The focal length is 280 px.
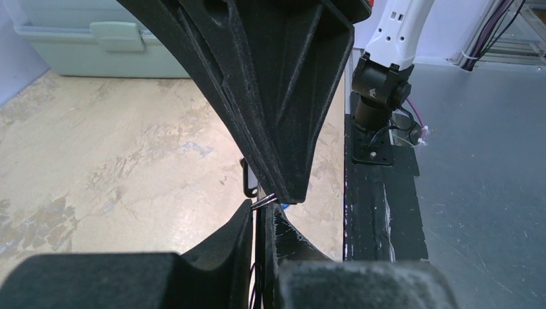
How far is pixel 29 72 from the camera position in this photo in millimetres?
640

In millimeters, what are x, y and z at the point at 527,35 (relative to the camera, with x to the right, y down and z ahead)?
(719, -350, 788)

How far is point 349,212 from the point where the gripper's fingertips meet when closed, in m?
0.300

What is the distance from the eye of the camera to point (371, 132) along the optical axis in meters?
0.500

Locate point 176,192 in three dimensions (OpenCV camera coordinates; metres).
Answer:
(-0.160, 0.056, 0.438)

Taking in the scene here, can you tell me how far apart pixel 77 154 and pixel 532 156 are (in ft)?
2.659

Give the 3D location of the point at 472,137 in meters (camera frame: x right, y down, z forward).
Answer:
(0.369, -0.037, 0.518)

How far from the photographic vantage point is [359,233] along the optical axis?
0.396 m

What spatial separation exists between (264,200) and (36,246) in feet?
1.405

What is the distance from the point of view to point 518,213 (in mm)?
413

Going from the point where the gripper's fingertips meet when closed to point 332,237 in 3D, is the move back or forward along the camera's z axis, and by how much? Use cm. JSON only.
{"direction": "forward", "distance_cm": 24.5}

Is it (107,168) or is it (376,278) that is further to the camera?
(107,168)

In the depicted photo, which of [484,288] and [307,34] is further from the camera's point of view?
[484,288]

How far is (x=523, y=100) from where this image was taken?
1.947 feet

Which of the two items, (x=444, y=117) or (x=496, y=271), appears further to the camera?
(x=444, y=117)

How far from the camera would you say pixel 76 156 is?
48.4cm

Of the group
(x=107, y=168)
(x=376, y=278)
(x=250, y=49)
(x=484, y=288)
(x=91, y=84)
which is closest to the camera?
(x=376, y=278)

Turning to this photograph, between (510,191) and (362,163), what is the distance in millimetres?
236

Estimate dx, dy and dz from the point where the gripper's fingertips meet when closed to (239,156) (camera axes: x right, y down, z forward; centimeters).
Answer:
(-5.9, -2.5, 34.1)

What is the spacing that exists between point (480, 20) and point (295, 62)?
730mm

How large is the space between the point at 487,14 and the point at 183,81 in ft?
2.258

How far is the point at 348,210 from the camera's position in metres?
0.421

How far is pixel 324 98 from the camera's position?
118 millimetres

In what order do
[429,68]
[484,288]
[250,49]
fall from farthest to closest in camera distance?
[429,68], [484,288], [250,49]

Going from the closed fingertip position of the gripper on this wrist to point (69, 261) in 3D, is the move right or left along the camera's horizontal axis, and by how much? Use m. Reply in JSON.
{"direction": "left", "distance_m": 0.017}

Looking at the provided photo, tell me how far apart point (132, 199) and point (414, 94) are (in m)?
0.590

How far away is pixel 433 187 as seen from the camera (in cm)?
44.3
